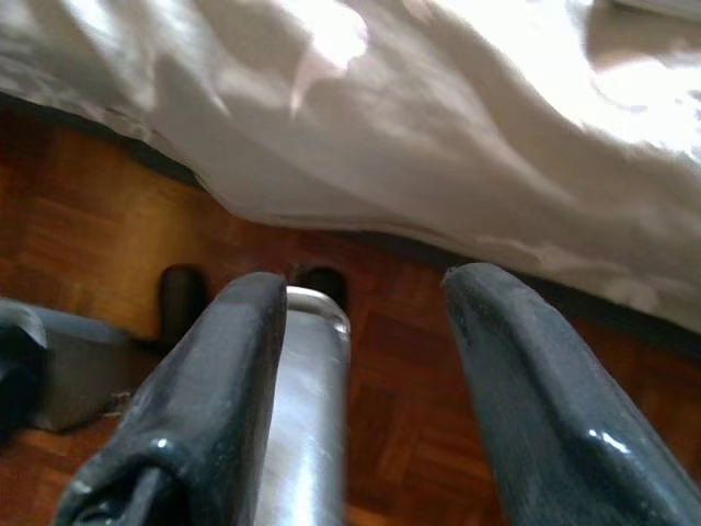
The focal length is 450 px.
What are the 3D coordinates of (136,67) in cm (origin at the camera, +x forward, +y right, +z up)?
(22.8, -11.0, 10.1)

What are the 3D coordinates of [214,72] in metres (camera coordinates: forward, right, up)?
(0.221, -0.067, 0.095)

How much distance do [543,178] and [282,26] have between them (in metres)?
0.151

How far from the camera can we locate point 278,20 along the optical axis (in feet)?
0.666

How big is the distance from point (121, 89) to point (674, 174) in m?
0.290

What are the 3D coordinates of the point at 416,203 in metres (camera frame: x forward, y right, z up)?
(0.279, 0.046, 0.036)

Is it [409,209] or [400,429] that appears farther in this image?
[400,429]

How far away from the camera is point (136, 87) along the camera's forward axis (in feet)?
0.775

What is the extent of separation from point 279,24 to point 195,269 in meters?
0.508

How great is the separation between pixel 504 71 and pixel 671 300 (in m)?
0.246

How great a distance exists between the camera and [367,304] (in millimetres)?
663

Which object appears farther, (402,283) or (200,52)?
(402,283)

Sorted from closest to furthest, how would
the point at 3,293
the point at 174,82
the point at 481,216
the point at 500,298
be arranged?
the point at 500,298, the point at 174,82, the point at 481,216, the point at 3,293

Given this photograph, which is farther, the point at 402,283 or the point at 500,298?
the point at 402,283

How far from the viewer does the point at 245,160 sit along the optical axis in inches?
10.85

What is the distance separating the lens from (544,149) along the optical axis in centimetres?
21.4

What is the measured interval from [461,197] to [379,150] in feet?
0.196

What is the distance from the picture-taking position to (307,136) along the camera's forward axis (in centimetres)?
24.0

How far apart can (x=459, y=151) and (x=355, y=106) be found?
0.058m

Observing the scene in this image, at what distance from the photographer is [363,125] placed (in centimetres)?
22.4

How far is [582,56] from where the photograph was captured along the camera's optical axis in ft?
0.653

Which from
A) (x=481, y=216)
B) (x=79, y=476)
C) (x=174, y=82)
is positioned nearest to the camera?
(x=79, y=476)

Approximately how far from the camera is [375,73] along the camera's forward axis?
208 mm
